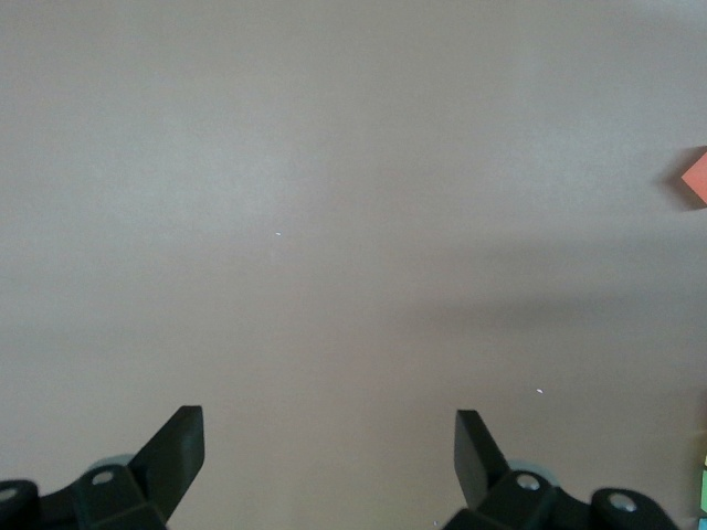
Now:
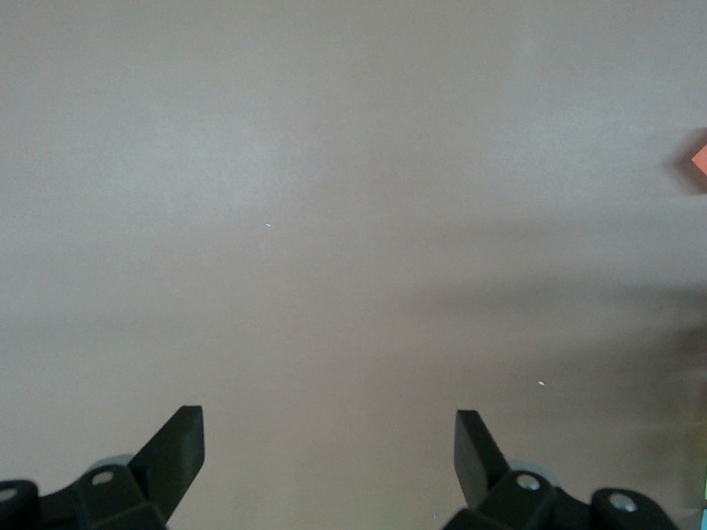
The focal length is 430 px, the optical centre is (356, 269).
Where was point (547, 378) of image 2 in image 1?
[547, 387]
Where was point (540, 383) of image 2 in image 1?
[540, 391]
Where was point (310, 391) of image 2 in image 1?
[315, 397]
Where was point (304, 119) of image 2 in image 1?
[314, 134]
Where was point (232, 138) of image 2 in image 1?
[246, 151]
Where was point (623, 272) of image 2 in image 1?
[619, 283]
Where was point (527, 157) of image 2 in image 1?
[526, 172]
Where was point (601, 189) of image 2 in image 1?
[597, 204]
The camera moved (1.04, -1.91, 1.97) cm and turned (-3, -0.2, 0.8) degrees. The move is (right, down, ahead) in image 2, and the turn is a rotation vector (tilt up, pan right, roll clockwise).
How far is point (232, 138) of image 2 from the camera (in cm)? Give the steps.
Same point in image 1: (246, 151)
Lens distortion: small
Without the rotation = (246, 151) rotated by (3, 0.2, -0.8) degrees = (244, 128)
Parallax in x = 244 - 232 = 12 px
Pixels from centre = 244 - 356 = -112 px
Depth = (focal length × move right - pixels from centre × move ahead) / parallax = (430 × 1.04 - (-112) × 1.97) / 12 = (447.2 - (-220.64)) / 12 = 667.84 / 12 = 55.7 cm
